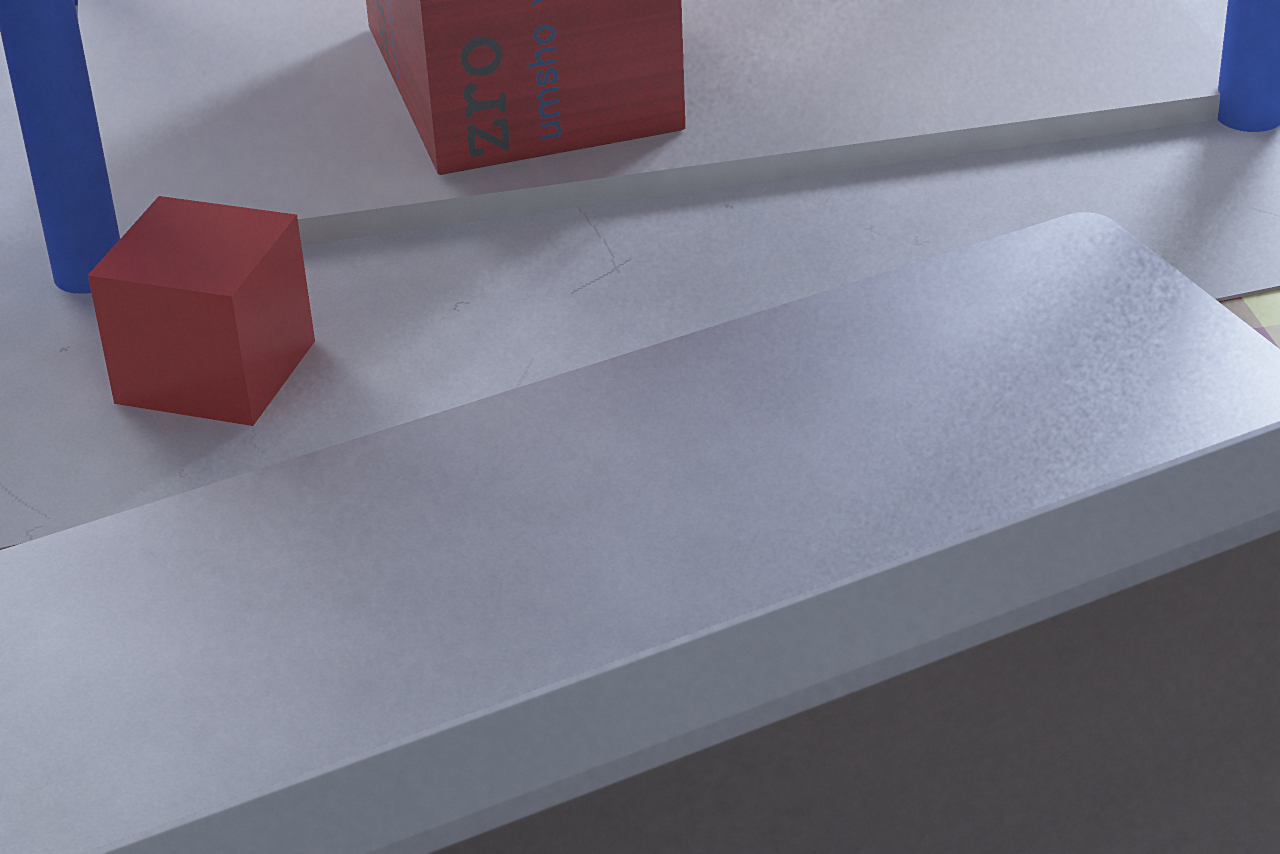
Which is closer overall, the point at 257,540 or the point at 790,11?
the point at 257,540

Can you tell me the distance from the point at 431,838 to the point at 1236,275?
467 mm

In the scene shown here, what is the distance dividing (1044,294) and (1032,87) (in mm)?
107

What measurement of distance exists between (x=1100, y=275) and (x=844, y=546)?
0.116m

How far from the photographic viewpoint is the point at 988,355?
0.541m

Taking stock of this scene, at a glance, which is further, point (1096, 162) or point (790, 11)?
point (790, 11)

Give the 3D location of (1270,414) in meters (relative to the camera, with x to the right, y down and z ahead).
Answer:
(0.134, -0.003, 0.520)

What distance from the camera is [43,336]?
584 mm

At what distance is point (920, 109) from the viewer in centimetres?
64.1

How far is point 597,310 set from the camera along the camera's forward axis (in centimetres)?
58.4

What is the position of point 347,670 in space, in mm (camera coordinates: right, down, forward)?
(-56, 46, 466)

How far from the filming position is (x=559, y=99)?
62.0cm

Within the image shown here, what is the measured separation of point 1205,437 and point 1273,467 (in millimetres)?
350

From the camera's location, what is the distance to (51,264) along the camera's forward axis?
1.964 feet

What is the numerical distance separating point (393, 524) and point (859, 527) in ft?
0.312

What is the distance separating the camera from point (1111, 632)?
171 millimetres

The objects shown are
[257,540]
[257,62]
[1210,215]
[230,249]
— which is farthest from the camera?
[257,62]

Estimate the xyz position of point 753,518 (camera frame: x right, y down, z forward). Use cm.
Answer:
(2.3, 1.9, 49.8)

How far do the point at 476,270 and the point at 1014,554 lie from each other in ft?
1.451

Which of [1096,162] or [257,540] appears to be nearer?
[257,540]

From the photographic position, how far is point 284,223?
0.554 metres

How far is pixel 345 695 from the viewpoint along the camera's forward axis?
46.0 cm

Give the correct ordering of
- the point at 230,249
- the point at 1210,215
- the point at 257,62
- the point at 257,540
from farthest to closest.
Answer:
the point at 257,62, the point at 1210,215, the point at 230,249, the point at 257,540
